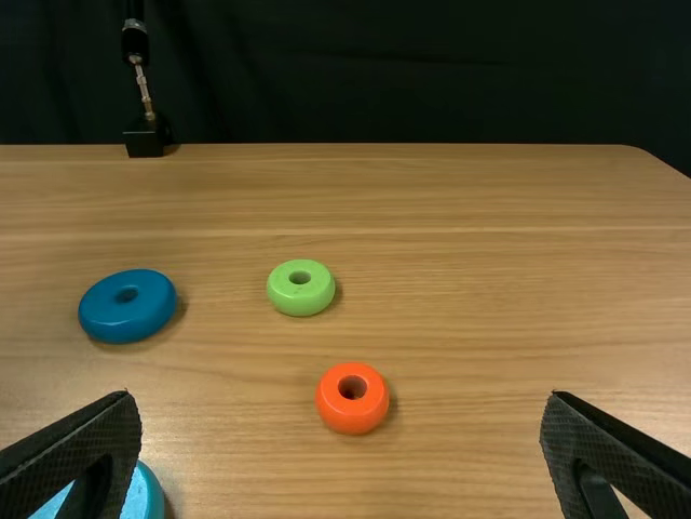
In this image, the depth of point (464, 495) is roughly 215 mm.
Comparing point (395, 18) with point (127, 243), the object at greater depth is point (395, 18).
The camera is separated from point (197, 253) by 385 mm.
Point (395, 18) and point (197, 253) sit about 465 mm from each other.
